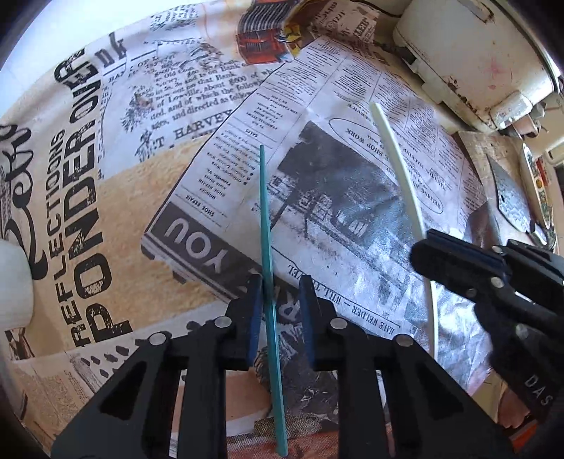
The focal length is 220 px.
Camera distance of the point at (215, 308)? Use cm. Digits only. 12.0
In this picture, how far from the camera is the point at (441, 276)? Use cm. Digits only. 8.0
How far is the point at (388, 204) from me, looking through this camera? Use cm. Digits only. 15.5
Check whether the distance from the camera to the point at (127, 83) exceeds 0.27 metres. No.
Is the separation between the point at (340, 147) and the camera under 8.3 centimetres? No.
